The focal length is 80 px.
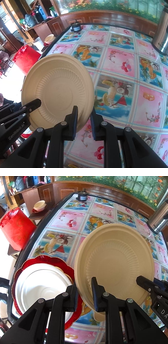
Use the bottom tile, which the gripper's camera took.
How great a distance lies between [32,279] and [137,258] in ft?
0.776

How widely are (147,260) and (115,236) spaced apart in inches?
3.02

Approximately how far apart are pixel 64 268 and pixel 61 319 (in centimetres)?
15.3

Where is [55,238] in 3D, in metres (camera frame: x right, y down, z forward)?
(-0.101, -0.077, 0.268)

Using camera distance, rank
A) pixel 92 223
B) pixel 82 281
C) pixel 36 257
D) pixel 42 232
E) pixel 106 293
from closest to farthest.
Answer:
pixel 106 293
pixel 82 281
pixel 36 257
pixel 42 232
pixel 92 223

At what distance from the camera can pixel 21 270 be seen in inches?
6.63

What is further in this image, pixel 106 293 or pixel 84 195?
pixel 84 195

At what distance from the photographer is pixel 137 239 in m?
0.116

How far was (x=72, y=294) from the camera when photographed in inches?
3.15

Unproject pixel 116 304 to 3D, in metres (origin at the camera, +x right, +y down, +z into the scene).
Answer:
(0.030, 0.041, 0.060)

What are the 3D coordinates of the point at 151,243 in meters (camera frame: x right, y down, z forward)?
(0.382, -0.091, 0.321)

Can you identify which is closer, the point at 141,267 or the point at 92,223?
the point at 141,267

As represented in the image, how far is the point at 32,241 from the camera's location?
0.255 meters

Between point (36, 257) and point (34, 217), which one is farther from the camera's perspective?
point (34, 217)

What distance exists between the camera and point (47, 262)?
19.7cm

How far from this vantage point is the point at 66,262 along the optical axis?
239 millimetres

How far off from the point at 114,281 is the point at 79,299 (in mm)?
86

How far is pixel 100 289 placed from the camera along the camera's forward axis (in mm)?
88

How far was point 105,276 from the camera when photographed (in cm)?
14.3

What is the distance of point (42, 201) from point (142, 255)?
3.446ft

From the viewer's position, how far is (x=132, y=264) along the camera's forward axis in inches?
5.49

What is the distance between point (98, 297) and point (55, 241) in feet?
0.797

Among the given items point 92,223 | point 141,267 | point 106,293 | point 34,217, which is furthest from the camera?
point 34,217
